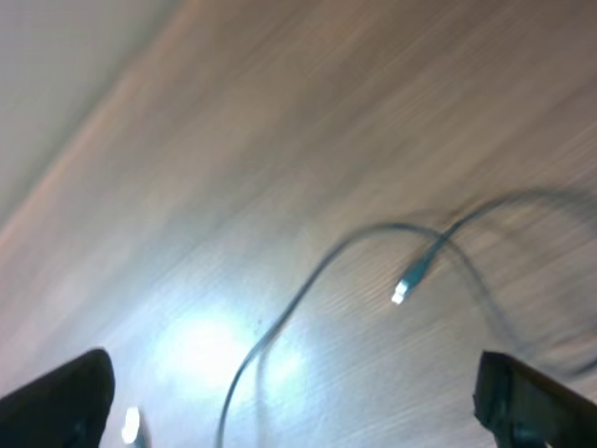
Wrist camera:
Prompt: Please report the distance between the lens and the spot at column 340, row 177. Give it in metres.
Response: 0.346

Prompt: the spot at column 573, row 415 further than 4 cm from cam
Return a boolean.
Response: True

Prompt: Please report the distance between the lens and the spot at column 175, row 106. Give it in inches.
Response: 17.0

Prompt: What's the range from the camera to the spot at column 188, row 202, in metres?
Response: 0.418

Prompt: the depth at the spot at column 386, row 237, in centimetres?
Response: 32.7

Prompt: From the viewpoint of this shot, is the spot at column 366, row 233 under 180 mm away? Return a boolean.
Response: False

